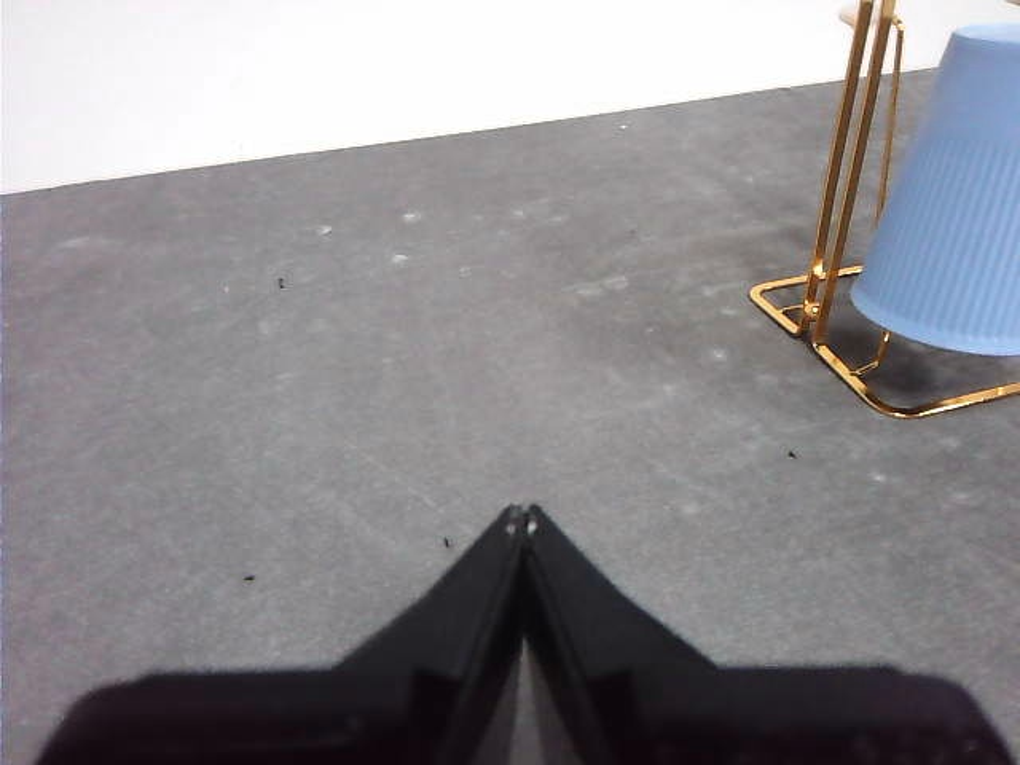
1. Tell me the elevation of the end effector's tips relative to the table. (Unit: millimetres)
Around 108 mm.
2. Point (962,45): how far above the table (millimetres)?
Around 146 mm.
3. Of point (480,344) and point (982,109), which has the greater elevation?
Point (982,109).
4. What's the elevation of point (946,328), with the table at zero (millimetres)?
Around 53 mm.
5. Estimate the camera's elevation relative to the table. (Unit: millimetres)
Around 207 mm.
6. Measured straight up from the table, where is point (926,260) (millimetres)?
Around 75 mm.
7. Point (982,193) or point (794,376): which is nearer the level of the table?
Point (794,376).
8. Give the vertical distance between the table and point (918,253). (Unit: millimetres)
Around 77 mm.
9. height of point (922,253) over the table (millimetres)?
Around 77 mm.
